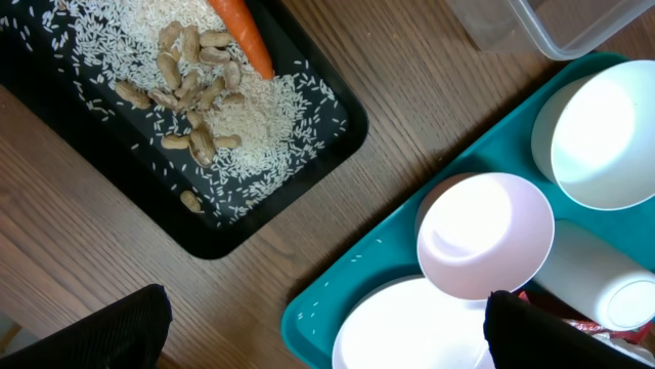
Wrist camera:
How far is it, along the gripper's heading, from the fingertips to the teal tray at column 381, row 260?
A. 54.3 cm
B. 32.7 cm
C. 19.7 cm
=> C.
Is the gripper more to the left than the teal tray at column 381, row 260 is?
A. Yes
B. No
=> A.
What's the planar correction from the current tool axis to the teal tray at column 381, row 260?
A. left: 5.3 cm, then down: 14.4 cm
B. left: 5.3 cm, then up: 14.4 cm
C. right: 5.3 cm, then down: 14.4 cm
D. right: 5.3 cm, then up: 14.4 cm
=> C.
